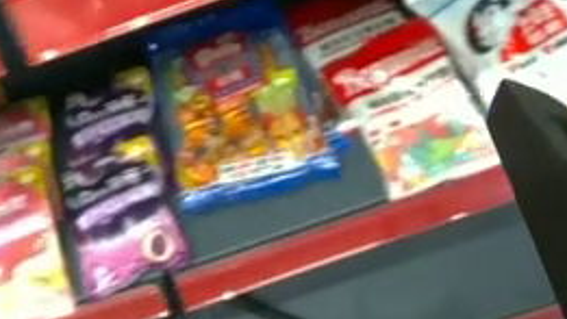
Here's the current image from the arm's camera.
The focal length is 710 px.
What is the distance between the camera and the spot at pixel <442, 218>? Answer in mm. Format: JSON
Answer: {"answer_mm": 747}
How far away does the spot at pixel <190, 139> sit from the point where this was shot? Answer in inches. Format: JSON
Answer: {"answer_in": 29.2}
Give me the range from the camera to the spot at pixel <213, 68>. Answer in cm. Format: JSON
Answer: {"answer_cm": 77.8}
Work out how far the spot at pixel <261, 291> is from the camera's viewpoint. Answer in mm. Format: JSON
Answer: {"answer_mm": 1085}
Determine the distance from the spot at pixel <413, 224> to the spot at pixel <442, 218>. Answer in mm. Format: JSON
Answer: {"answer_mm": 29}
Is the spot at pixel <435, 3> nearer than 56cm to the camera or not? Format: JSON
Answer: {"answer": false}
